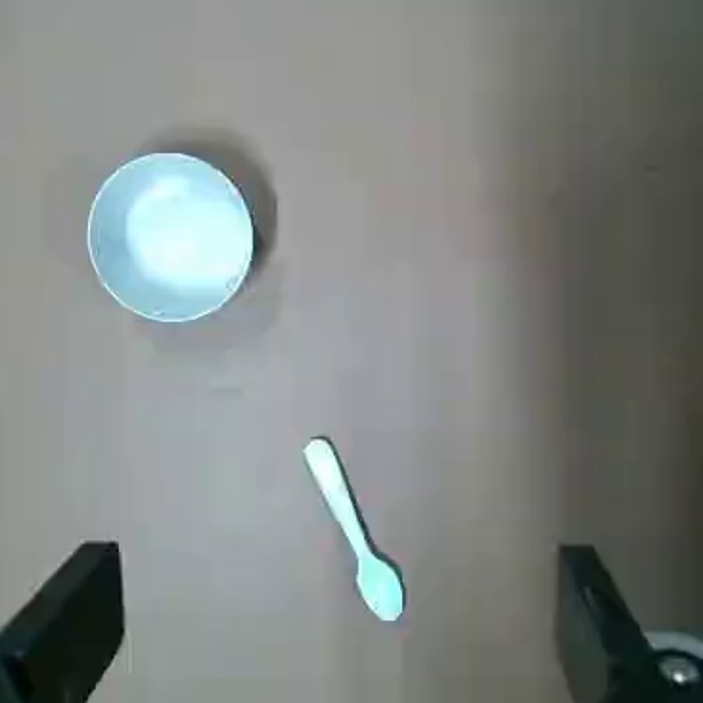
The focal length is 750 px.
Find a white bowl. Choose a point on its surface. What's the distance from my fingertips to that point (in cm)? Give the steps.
Where the fingertips would meet: at (343, 558), depth ≈ 15.6 cm
White bowl: at (169, 238), depth ≈ 56.5 cm
Ahead = object depth - fingertip depth = 56.5 - 15.6 = 40.9 cm
Right of the fingertips ≈ -15.4 cm
Down from the fingertips ≈ -11.0 cm
Distance = sqrt(ahead^2 + right^2 + down^2) = sqrt(40.9^2 + (-15.4)^2 + (-11.0)^2) = 45.1 cm
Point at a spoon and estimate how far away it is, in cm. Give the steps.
Pixel: (376, 579)
Opposite edges: (309, 443), (396, 618)
Apparent size = sqrt((396 - 309)^2 + (618 - 443)^2) = 195 px
Real size ≈ 16.0 cm
Distance = focal length * real size / apparent size = 750 * 16.0 / 195 = 61.5 cm
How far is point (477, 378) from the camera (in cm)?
57.5
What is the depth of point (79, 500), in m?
0.600
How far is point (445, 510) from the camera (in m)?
0.590
